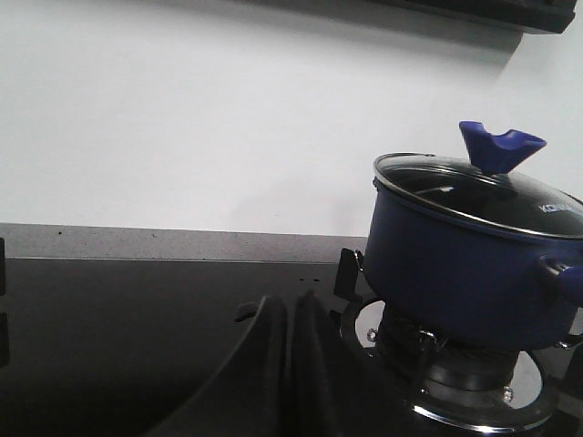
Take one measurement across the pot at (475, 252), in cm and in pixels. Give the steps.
Real span ≈ 14.4 cm
Edge pixels: (468, 343), (485, 129)
Span in pixels = √((485 − 468)² + (343 − 129)²) = 215 px
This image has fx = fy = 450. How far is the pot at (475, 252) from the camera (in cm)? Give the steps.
Depth = focal length × real span / span in pixels = 450 × 14.4 / 215 = 30.1 cm
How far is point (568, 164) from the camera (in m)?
0.698
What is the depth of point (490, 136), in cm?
31.0
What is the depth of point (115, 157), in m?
0.518
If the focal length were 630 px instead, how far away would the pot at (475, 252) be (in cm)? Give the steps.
Depth = focal length × real span / span in pixels = 630 × 14.4 / 215 = 42.2 cm
